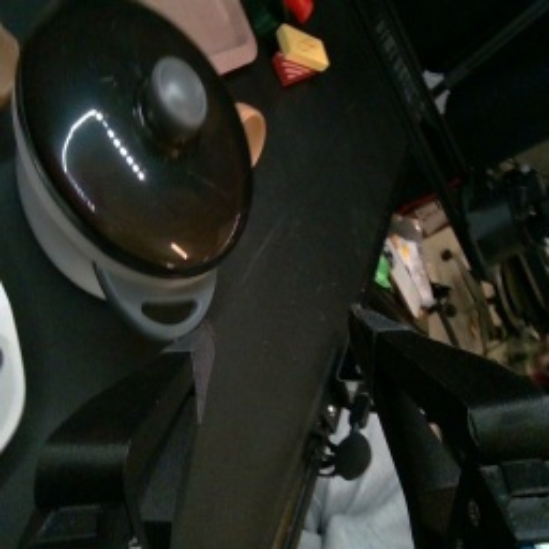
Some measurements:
depth excess of point [425, 528] over point [88, 477] (centimetres): 3.0
camera depth of point [524, 464] (centimetres): 7.2
point [485, 258] camera depth (centimetres): 51.9
point [80, 511] / point [524, 464] distance (centimetres): 9.4
point [93, 479] z-depth (centimetres): 6.9
point [80, 511] distance from viewpoint (centimetres): 6.9
dist point [485, 258] to point [78, 455] (centimetres): 58.3
